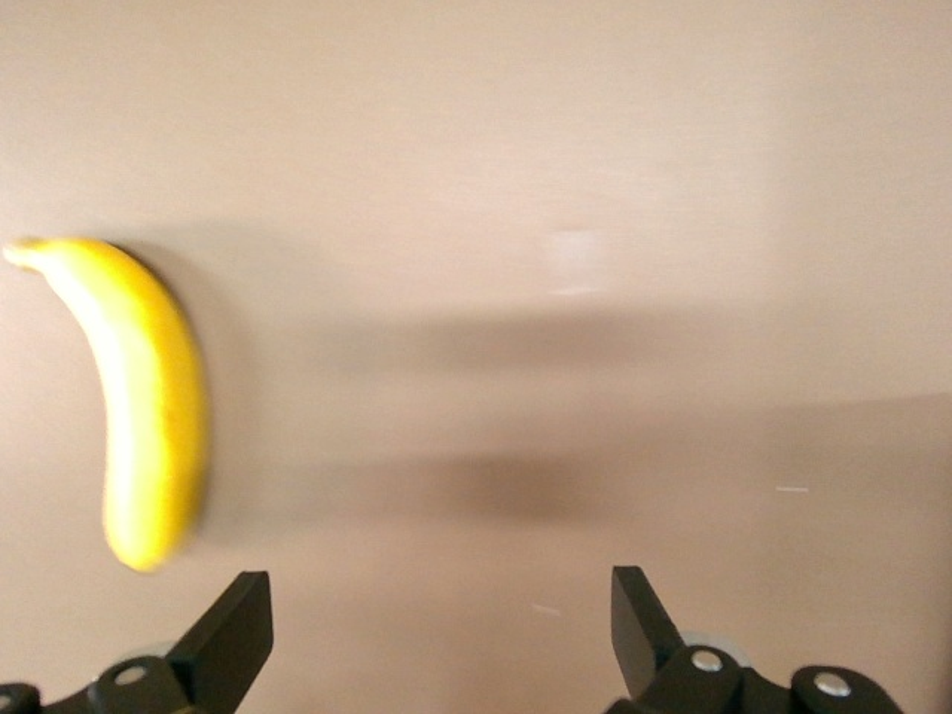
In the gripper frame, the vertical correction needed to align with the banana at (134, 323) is 3 inches up.
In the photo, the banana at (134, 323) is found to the left of the gripper.
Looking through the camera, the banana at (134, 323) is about 11 inches away.
